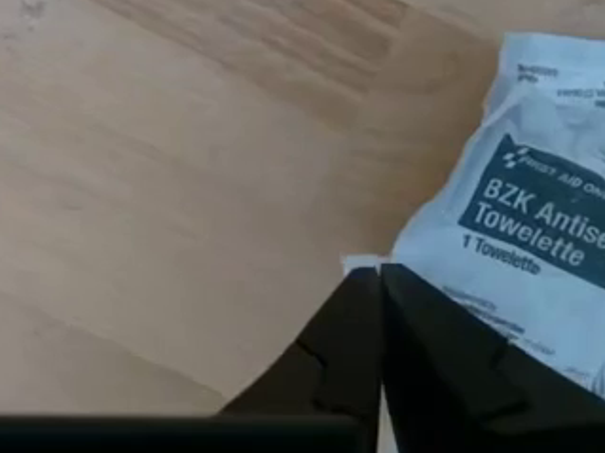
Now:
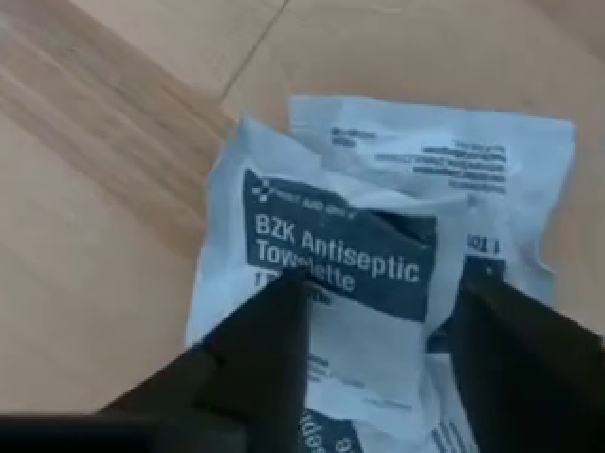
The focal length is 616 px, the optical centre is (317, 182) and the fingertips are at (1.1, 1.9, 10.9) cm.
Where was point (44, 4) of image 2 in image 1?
out of view
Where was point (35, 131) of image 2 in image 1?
[138, 19]
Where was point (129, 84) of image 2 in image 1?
out of view
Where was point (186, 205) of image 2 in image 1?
[296, 61]
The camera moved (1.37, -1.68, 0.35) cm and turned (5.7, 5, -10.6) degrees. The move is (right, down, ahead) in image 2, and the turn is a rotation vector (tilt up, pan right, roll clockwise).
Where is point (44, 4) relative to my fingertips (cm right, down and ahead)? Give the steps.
In image 1: out of view, so can't triangulate
Depth by eye: about 11.1 cm
Right of the camera = (x - centre x) * depth / focal length = (44 - 317) * 11.1 / 616 = -4.9 cm
Down from the camera = (y - centre y) * depth / focal length = (4 - 182) * 11.1 / 616 = -3.2 cm
Offset = (right, down, depth) - fingertips = (-4.9, -3.2, 11.1) - (1.1, 1.9, 10.9) = (-6.0, -5.1, 0.2) cm
Between the fingers? no
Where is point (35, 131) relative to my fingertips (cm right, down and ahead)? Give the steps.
In image 1: (138, 19)
Lens distortion: small
Without the rotation = (138, 19) rotated by (-5.7, -5, 10.6) degrees = (111, 44)
Shift in y = 44 - 131 = -87 px
Pixels from centre = 44 - 182 = -138 px
Depth = (focal length * move down - pixels from centre * move ahead) / shift = (616 * (-1.68) - (-138) * 0.35) / (-87) = (-1034.88 - (-48.3)) / (-87) = -986.58 / (-87) = 11.3 cm
Right of the camera = (x - centre x) * depth / focal length = (35 - 317) * 11.3 / 616 = -5.2 cm
Down from the camera = (y - centre y) * depth / focal length = (131 - 182) * 11.3 / 616 = -0.9 cm
Offset = (right, down, depth) - fingertips = (-5.2, -0.9, 11.3) - (1.1, 1.9, 10.9) = (-6.3, -2.8, 0.4) cm
Between the fingers? no
